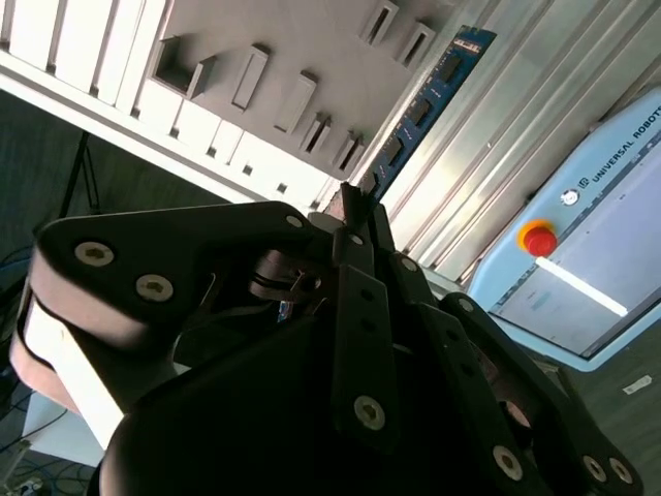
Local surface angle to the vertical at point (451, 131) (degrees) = 90
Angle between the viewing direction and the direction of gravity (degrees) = 33
